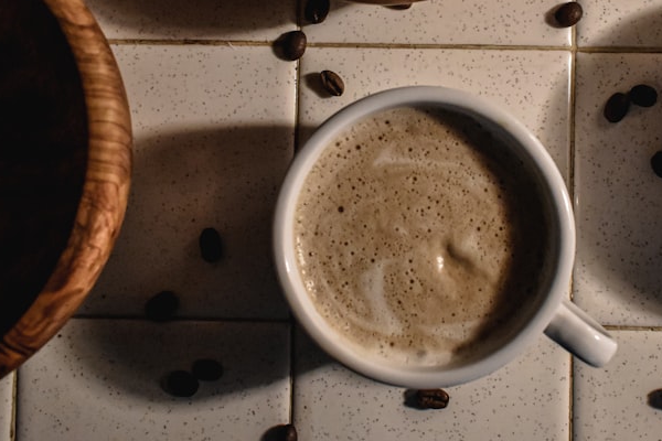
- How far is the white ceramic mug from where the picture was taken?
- ~36.4 cm.
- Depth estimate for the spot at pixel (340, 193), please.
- ~38.0 cm.
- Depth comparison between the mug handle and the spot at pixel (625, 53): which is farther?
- The spot at pixel (625, 53).
